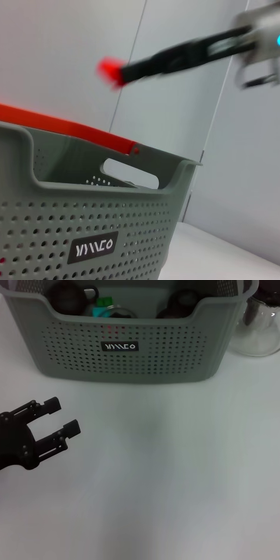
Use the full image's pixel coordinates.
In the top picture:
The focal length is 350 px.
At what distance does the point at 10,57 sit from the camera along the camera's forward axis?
0.493 meters

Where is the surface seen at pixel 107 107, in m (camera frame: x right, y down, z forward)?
(-0.059, -0.059, 0.650)

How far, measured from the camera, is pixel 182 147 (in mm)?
879

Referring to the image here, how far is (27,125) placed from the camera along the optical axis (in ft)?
1.729

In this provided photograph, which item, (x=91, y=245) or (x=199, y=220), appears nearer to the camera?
(x=91, y=245)

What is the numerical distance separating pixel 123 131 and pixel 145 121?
67 mm

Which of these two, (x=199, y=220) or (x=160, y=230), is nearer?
(x=160, y=230)

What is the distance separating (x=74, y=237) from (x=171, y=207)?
0.150 meters

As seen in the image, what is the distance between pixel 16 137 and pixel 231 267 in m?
0.614

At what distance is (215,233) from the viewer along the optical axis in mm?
932

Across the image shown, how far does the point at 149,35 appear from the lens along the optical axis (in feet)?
2.252

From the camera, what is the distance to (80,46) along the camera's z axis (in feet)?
1.882

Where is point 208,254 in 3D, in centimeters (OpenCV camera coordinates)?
(14.4, 24.3, 75.8)

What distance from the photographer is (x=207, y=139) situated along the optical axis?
966mm

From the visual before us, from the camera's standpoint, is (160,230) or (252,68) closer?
(160,230)

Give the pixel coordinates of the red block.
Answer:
(110,70)

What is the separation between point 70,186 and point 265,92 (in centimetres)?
74.4

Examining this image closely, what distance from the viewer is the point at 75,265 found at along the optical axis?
0.984ft
